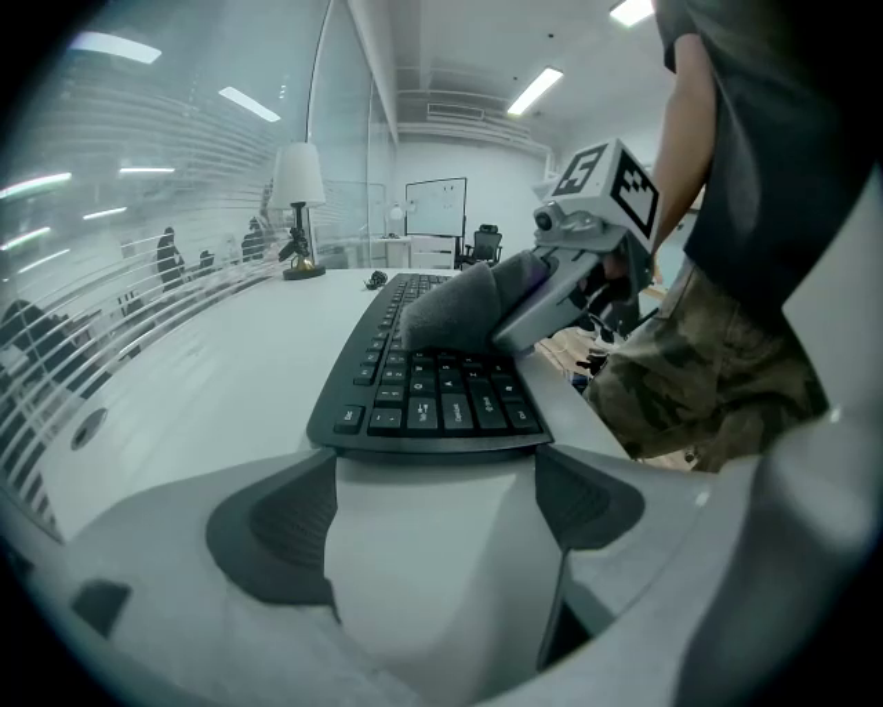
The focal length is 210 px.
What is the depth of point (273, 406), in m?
0.13
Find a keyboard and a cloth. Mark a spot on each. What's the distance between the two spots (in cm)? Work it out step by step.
Keyboard: at (427, 395), depth ≈ 12.5 cm
Cloth: at (455, 307), depth ≈ 14.5 cm
Difference across the image ≈ 6.1 cm
Depth difference = 14.5 - 12.5 = 2.0 cm
Total distance = sqrt(difference across the image^2 + depth difference^2) = sqrt(6.1^2 + 2.0^2) = 6.4 cm
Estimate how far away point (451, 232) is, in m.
2.83
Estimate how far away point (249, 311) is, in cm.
30.1
